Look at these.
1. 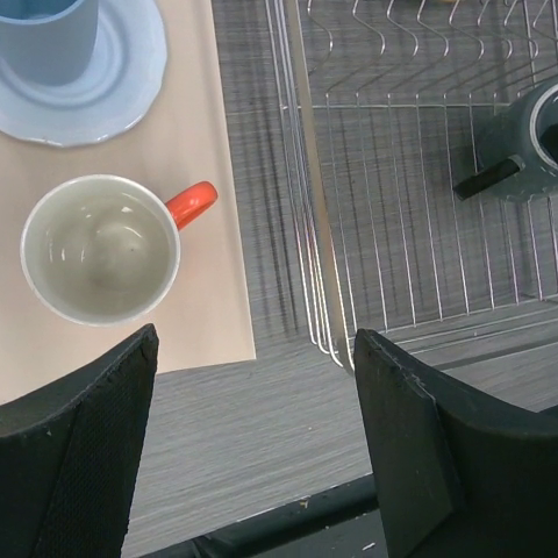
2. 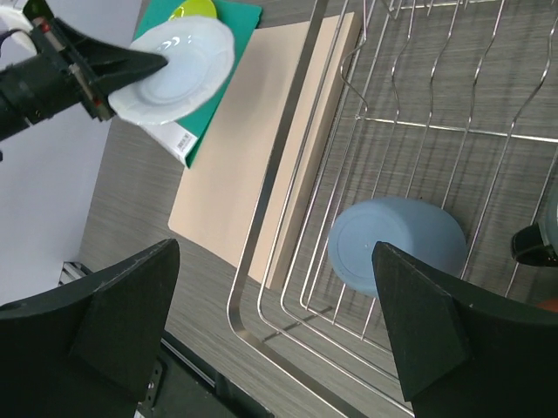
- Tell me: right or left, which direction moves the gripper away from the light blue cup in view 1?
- right
